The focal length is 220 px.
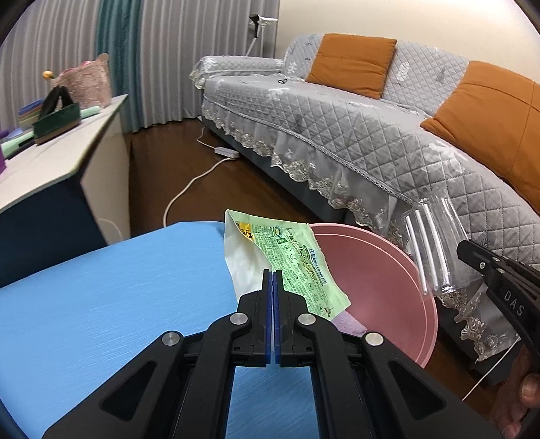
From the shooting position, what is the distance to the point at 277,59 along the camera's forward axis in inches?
56.25

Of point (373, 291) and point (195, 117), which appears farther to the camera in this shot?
point (195, 117)

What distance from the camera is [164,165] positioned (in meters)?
1.047

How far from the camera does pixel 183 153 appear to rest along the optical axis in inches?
46.22

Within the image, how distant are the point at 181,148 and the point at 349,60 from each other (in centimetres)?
112.8

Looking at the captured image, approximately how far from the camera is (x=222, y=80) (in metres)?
1.040

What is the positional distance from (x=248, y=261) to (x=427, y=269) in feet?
0.584

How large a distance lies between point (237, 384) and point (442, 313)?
1.743ft

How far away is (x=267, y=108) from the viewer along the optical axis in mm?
720

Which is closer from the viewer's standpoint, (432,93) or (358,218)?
(358,218)

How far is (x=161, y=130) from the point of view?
157.3cm

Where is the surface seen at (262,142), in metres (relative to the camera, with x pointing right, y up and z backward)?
(-0.029, 0.299, -0.811)

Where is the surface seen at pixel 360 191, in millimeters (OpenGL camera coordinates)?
(224, 69, -506)

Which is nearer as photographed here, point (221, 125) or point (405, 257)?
point (405, 257)

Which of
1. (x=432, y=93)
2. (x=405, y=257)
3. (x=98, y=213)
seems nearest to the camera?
(x=98, y=213)

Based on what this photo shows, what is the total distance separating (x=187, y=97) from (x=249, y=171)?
130.2 centimetres

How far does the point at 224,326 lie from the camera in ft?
0.235

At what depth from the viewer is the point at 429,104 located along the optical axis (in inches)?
27.86

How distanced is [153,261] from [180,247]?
3.4 centimetres

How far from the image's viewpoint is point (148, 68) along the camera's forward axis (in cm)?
130.7

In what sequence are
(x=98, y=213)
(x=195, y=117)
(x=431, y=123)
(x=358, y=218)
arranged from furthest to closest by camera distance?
(x=195, y=117) > (x=358, y=218) > (x=431, y=123) > (x=98, y=213)

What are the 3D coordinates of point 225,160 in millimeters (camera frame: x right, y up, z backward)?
(-235, 308, -1097)

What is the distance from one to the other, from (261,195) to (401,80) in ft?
3.078
